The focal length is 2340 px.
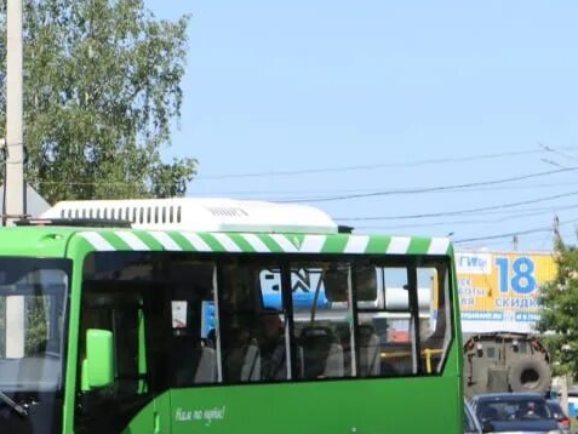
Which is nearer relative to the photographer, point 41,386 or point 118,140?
point 41,386

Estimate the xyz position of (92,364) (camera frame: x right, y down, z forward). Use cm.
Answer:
(-145, 109, 1727)

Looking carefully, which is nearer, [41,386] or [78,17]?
[41,386]

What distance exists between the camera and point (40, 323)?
17.5m

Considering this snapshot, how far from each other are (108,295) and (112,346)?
48 cm

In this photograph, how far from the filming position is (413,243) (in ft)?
71.1

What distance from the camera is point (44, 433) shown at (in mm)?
17183

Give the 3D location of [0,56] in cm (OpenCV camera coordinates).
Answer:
(-738, -411, 5988)

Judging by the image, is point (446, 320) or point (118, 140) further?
point (118, 140)

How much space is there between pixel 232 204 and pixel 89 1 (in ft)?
135

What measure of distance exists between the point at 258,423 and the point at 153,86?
4318 centimetres

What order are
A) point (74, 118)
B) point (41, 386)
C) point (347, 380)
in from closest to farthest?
point (41, 386)
point (347, 380)
point (74, 118)

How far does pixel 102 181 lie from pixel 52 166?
4.87 ft

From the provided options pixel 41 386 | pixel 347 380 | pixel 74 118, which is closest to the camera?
pixel 41 386

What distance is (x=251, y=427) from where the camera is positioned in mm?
19323

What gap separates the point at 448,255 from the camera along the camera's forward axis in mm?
21984

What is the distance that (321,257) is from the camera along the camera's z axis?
20292mm

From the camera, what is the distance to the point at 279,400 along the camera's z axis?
19.6 meters

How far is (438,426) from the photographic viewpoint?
2196 cm

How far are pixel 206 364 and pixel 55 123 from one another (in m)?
41.0

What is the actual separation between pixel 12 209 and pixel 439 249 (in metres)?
6.74

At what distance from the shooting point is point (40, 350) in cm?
1746

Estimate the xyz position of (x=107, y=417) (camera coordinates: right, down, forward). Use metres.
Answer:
(-1.37, 1.51, 17.66)
